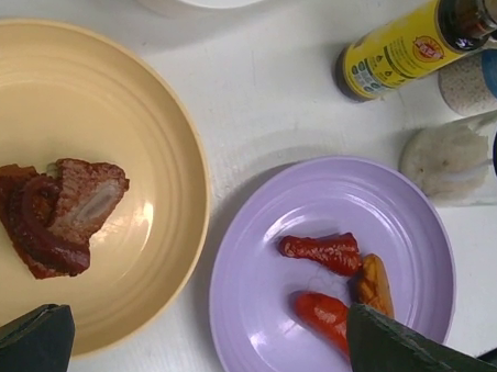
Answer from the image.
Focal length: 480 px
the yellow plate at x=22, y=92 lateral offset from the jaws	11.4 centimetres left
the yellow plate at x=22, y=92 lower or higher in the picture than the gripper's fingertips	higher
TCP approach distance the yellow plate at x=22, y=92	17.9 centimetres
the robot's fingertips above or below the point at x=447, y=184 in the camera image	below
